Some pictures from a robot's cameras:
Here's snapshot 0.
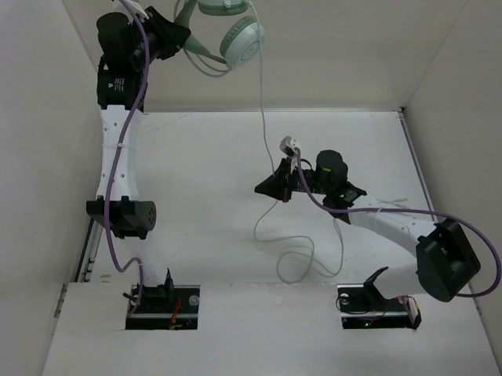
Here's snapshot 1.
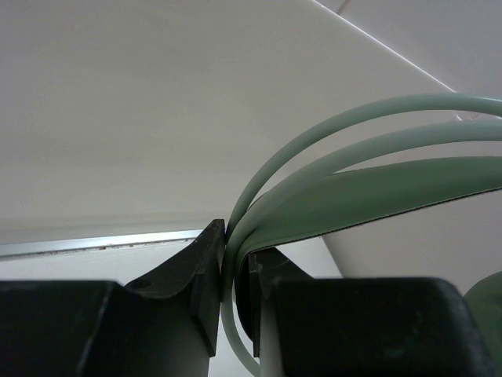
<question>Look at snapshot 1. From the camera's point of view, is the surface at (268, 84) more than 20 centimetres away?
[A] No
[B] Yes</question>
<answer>[B]</answer>
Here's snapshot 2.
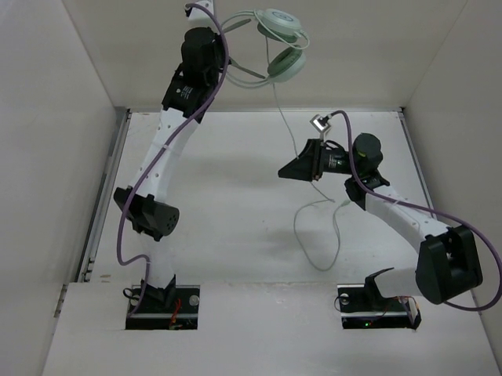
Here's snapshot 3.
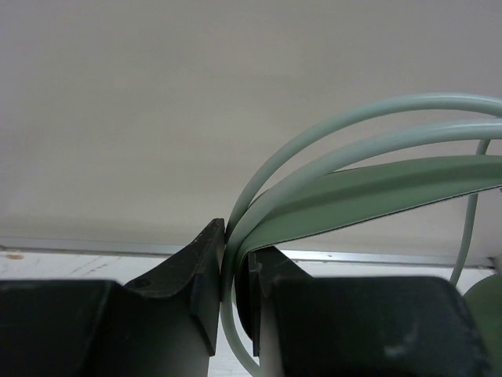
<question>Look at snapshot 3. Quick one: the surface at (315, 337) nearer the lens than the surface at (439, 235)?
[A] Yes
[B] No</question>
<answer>[A]</answer>
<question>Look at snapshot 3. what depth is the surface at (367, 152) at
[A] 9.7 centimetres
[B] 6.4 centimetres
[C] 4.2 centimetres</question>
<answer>[A]</answer>
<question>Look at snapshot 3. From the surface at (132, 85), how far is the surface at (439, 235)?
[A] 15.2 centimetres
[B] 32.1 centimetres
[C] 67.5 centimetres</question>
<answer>[C]</answer>
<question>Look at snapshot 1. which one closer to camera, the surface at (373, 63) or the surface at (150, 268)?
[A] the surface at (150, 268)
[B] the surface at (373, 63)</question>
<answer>[B]</answer>
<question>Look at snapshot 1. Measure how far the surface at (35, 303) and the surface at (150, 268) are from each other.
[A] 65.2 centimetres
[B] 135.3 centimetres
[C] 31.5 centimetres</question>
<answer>[A]</answer>
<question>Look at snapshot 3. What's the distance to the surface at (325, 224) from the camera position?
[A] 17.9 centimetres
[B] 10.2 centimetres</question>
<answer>[B]</answer>
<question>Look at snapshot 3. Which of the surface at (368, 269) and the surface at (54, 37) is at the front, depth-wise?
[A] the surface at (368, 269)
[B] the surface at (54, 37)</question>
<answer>[B]</answer>
